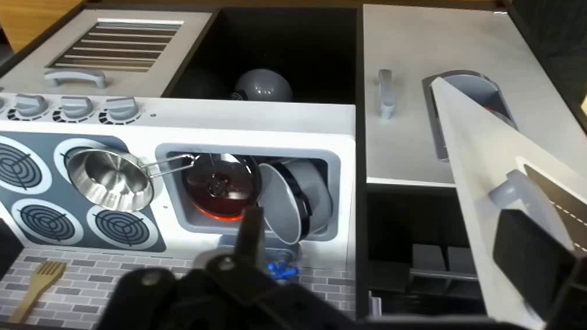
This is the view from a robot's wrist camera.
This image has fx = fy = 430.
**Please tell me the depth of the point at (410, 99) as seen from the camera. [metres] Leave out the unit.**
0.607

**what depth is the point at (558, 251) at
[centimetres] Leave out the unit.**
12.3

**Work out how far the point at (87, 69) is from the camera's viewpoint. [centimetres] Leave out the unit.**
73.9

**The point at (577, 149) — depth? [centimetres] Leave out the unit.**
51.8

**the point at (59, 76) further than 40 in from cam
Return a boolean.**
False

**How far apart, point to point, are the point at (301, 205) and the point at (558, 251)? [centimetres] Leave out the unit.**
45.5

